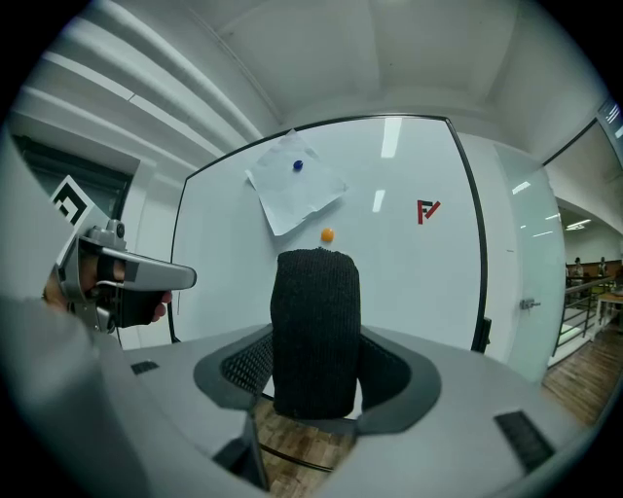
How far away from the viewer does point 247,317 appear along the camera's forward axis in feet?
1.286

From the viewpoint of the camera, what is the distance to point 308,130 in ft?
1.310

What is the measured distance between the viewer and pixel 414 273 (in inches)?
10.77

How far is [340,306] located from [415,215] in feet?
1.013

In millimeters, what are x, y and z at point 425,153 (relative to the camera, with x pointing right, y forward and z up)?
(288, 282, 253)

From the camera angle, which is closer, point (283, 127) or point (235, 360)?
point (235, 360)

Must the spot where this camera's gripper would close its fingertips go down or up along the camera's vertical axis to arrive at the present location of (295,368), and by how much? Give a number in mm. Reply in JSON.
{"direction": "down", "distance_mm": 23}

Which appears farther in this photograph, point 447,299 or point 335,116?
point 335,116

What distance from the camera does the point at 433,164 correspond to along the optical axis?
0.274 metres

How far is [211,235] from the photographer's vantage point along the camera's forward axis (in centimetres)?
48.2

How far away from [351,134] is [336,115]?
5.500 feet

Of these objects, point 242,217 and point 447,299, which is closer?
point 447,299

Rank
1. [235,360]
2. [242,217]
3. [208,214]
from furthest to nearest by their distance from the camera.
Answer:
[208,214] > [242,217] > [235,360]

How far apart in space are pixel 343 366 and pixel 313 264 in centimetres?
6.8

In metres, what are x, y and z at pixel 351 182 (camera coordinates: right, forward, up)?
(0.094, 0.337, 0.170)

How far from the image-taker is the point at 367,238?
0.313 meters

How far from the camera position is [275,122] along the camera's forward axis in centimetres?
154.8

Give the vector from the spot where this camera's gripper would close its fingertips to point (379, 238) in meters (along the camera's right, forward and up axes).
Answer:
(0.150, 0.199, 0.080)

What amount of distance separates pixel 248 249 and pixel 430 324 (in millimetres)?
501

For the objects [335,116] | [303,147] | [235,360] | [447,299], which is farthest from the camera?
[335,116]

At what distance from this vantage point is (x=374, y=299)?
0.294 metres

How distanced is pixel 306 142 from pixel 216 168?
43.4 centimetres

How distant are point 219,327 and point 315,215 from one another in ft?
1.615

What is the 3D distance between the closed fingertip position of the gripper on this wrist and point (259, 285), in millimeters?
320

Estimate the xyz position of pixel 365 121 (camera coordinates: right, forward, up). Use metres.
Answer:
(0.155, 0.342, 0.391)

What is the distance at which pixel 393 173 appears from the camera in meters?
0.306

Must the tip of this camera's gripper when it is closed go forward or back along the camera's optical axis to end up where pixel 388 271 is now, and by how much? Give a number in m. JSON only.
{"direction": "forward", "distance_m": 0.185}
